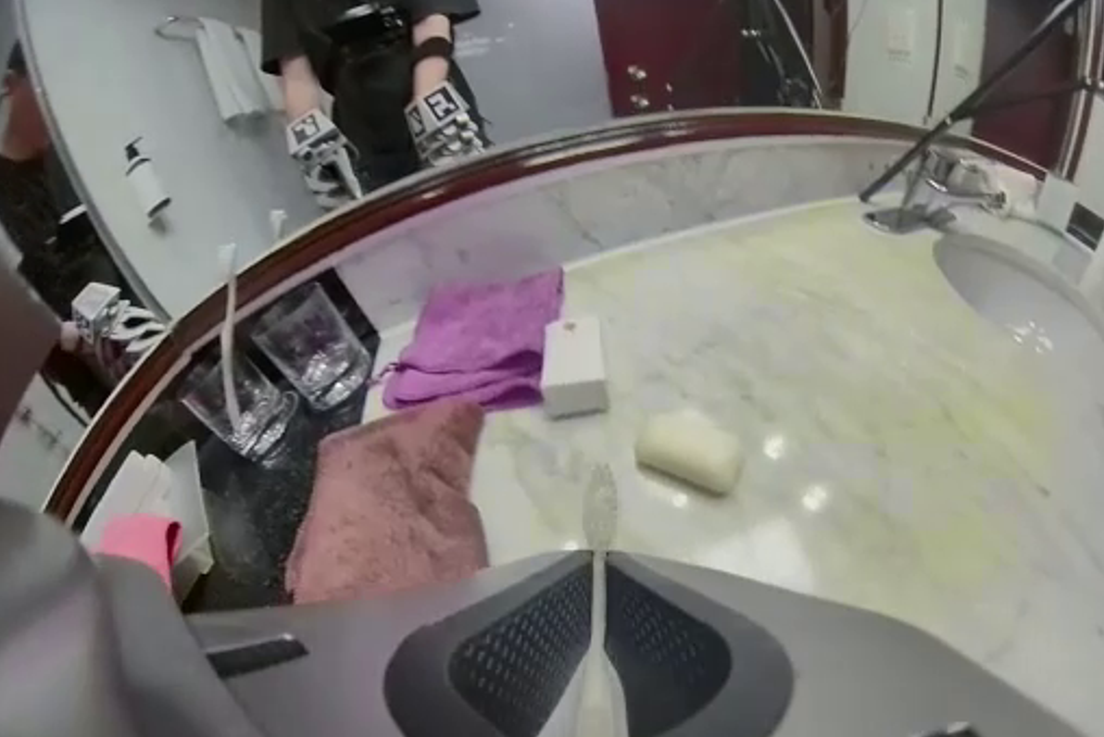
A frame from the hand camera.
Query: What's the camera's distance to the white toothbrush (centimetres)? Tell me briefly.
Result: It's about 11.7 cm away.
Query: How far apart, point to point, are the marble counter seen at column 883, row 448 and the soap bar seen at column 690, row 451 (centimetres)? Tell me briefly.
Result: I get 12.2 cm.
Query: Would a 8 cm slot accommodate the small white box widthwise? Reply YES or NO.
Result: YES.
Query: What's the z-distance of the marble counter from the camera (centimetres)? Tell me briefly.
Result: It's roughly 15.7 cm from the lens.
Query: What's the distance from my viewpoint to the small white box (centimetres)? Tell me briefly.
Result: The depth is 20.1 cm.
